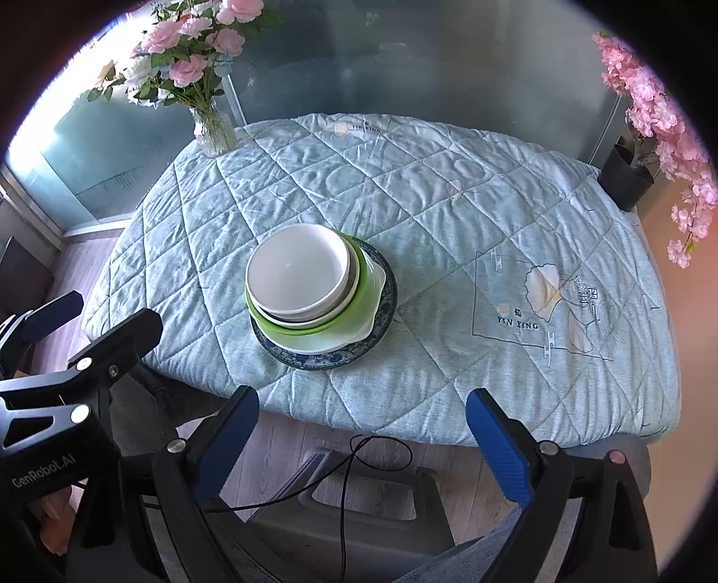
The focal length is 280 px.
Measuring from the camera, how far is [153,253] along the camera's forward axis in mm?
398

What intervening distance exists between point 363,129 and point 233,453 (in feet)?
1.896

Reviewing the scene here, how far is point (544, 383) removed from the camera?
0.870 ft

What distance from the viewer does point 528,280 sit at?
0.321 m

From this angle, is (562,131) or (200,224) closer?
(200,224)

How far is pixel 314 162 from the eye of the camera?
0.452 metres

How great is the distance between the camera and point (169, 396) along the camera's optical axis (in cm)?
31.9

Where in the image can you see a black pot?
[628,179]

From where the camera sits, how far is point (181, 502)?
46mm

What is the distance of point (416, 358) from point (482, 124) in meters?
0.666

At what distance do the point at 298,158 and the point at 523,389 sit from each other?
0.524 metres

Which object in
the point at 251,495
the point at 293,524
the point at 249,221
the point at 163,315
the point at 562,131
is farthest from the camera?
the point at 251,495

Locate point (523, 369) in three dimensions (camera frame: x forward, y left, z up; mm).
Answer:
(276, -189, -69)

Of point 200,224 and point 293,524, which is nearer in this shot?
point 293,524

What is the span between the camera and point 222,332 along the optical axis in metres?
0.323

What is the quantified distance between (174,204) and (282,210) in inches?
10.85

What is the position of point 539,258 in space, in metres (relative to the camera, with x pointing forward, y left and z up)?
(0.334, -0.258, 0.075)

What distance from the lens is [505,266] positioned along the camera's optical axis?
0.332m
